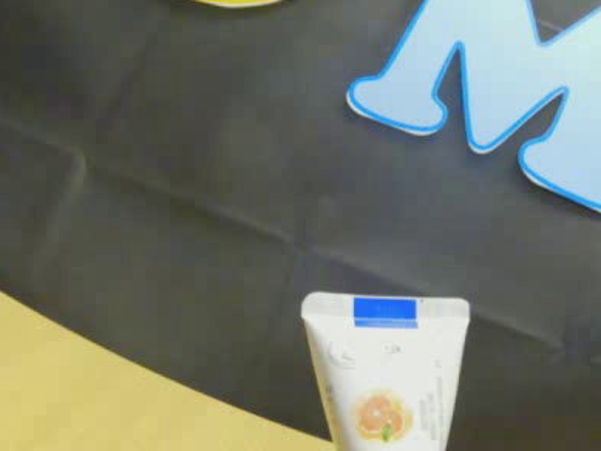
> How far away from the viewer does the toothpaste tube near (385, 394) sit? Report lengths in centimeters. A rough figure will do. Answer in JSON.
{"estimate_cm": 10}
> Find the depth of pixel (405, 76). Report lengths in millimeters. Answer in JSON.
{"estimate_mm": 613}
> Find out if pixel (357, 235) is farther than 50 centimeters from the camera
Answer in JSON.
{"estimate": true}
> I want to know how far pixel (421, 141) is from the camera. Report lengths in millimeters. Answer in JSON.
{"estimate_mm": 613}
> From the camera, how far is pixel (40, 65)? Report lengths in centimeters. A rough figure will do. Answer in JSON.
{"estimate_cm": 68}
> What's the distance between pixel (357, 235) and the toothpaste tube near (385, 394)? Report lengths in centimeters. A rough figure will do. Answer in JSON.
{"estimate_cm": 52}
